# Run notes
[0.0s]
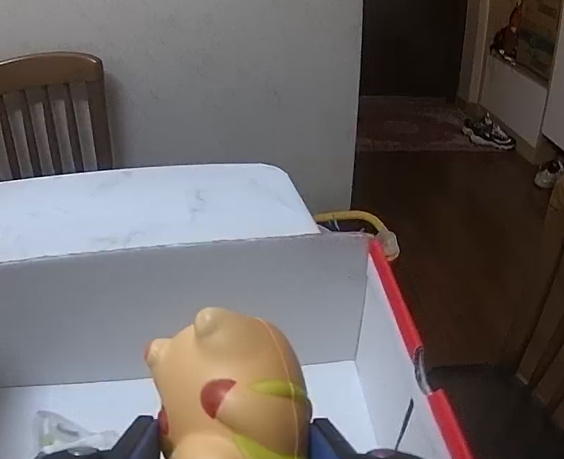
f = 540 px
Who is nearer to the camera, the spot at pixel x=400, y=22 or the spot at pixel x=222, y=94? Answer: spot at pixel x=222, y=94
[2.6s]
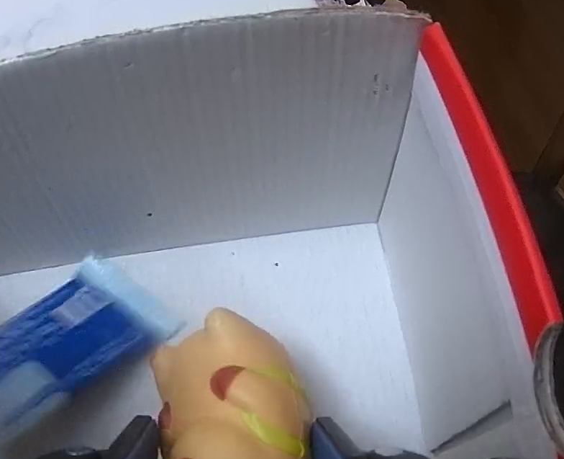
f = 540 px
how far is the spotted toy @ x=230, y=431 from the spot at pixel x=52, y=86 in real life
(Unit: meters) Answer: 0.11
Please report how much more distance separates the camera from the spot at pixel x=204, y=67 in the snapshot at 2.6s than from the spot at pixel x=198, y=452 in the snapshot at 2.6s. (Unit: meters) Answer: 0.03
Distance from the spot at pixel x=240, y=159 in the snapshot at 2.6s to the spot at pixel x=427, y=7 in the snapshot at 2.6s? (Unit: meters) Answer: 1.66
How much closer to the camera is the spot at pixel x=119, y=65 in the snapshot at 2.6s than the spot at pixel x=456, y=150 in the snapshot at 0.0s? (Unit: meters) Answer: 2.43
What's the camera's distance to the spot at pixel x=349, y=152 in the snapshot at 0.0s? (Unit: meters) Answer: 1.41
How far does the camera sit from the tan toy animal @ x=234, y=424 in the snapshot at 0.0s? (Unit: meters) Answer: 0.13
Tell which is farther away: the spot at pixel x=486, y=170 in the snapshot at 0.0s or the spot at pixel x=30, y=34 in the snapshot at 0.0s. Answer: spot at pixel x=486, y=170 in the snapshot at 0.0s
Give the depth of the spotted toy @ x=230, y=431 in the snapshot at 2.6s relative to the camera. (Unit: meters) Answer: 0.12
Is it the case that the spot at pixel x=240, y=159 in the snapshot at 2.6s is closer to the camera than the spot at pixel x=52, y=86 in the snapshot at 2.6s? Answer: nope
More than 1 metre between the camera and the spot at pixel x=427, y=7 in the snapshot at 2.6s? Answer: yep
